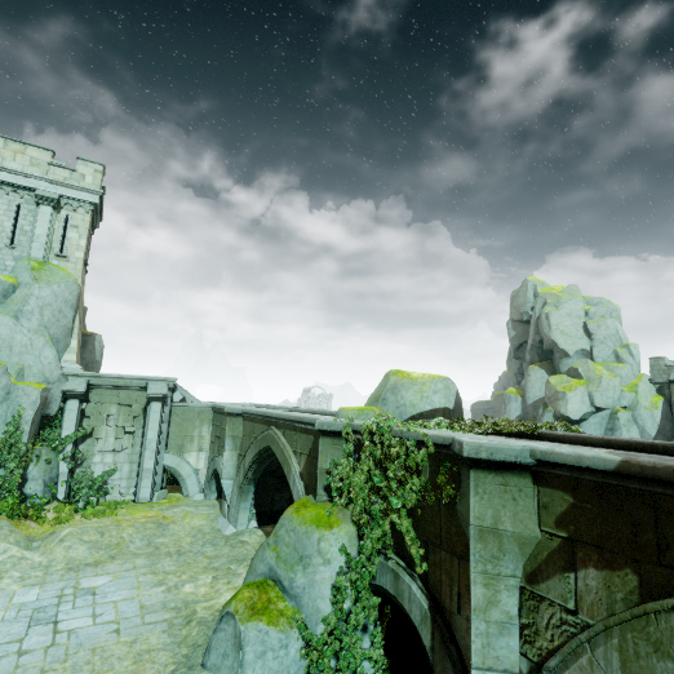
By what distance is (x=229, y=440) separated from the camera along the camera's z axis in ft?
60.8

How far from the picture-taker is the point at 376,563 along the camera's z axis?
8.48m

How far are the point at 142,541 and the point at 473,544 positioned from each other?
46.8 feet

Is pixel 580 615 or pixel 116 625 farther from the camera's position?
pixel 116 625

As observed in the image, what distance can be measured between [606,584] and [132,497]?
69.3 ft

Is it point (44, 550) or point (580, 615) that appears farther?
point (44, 550)

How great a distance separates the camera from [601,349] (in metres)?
37.7

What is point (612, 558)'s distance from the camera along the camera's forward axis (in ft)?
15.5

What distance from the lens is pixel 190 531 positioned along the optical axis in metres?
17.4

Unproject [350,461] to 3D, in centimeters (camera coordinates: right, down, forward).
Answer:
(35, 292, 974)

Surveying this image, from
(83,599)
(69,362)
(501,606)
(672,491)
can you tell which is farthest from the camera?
(69,362)

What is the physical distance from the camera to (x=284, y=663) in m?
8.09

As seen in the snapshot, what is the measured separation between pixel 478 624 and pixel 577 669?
1.32 meters

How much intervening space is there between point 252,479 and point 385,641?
932 centimetres

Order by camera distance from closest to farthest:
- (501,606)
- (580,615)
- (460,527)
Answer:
(580,615) < (501,606) < (460,527)

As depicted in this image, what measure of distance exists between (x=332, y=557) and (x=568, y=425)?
235 inches

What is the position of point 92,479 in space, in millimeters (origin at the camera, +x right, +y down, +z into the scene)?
(-11441, 6724, 20332)

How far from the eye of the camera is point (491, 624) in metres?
5.79

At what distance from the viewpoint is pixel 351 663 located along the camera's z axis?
8.16 meters

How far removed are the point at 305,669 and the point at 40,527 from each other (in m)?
14.3

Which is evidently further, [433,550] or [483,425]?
[483,425]

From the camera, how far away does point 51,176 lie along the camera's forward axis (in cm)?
2116

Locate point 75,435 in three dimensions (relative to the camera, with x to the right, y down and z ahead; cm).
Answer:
(-1203, 458, 1999)
